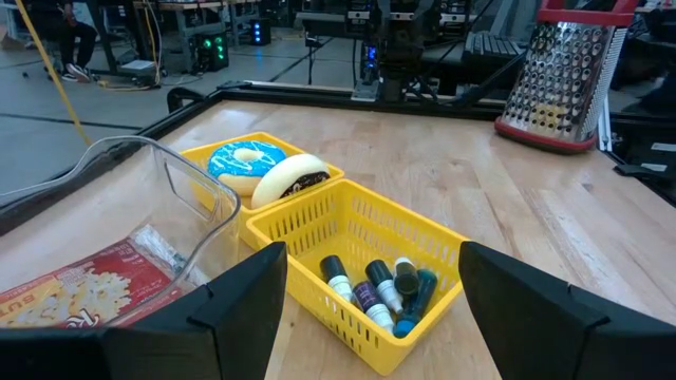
> Give the along-axis distance from the fingertip plane to the red snack packet at column 74, row 290.
A) 15.9 in B) 34.8 in C) 7.2 in D) 3.3 in
D
> Along the tool's pointing axis, how far past the tip is the blue-iced donut at column 245, row 163?
A) 9.1 in B) 13.3 in
A
> Calculate the end-effector-frame translation, excluding approach, that aligns the gripper with the red snack packet at column 74, row 290.
A) right: 7.0 in and up: 3.0 in B) left: 7.0 in and up: 3.0 in C) right: 7.0 in and down: 3.0 in D) left: 7.0 in and down: 3.0 in
D
> Which way to the blue-iced donut at column 245, row 163 from the tool tip, left or right?
A) right B) left
B
